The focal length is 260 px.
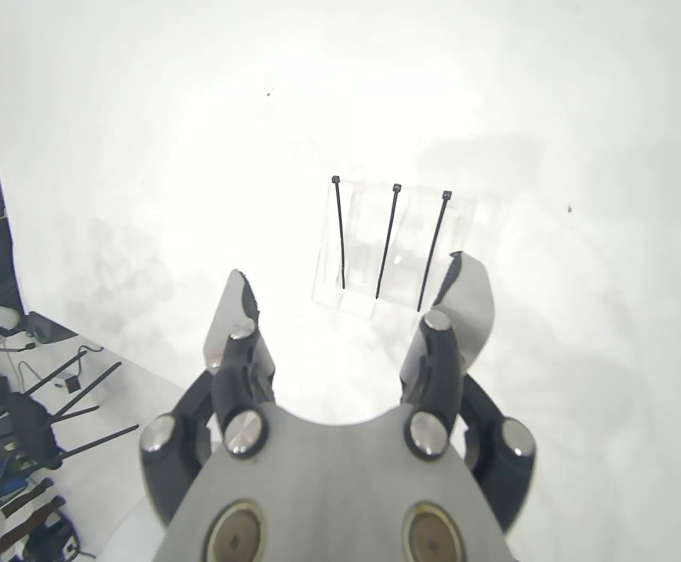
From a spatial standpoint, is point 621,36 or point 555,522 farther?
point 555,522

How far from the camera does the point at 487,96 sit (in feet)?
0.517

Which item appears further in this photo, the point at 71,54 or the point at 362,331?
the point at 71,54

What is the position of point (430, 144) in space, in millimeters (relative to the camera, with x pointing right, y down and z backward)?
(62, -90, -174)

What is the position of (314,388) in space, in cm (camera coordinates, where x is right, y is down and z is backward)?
(-3.2, 12.5, -24.8)

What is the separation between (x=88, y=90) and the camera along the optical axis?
0.930 ft

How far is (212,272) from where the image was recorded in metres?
0.272

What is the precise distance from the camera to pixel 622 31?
130 mm

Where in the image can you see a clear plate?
[463,212]

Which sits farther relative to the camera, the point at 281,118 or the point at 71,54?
the point at 71,54

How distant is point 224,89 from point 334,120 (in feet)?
0.389

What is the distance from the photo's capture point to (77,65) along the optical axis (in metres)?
0.281

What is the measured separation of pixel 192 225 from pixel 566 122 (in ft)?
1.096

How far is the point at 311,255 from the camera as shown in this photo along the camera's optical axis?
0.734ft

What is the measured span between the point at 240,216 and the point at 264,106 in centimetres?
10.3

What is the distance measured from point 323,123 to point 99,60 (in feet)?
0.976

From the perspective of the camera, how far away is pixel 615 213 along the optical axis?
0.481ft

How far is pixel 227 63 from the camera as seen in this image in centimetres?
21.5
